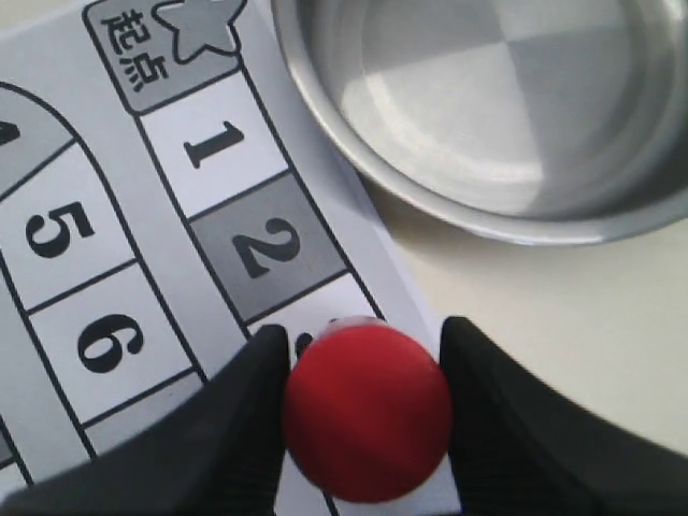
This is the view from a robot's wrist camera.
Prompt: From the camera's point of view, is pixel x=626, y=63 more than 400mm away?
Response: No.

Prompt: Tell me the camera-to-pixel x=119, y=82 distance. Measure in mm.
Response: Roughly 209mm.

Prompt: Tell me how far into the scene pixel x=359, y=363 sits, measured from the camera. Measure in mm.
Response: Roughly 104mm.

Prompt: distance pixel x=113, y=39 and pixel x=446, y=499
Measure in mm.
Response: Roughly 214mm.

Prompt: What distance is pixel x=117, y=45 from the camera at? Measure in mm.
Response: Roughly 212mm.

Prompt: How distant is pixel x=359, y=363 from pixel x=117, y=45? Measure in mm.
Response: Roughly 174mm.

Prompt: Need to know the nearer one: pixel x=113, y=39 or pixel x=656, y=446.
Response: Pixel x=656, y=446.

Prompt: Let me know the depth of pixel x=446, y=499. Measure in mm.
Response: Roughly 186mm.

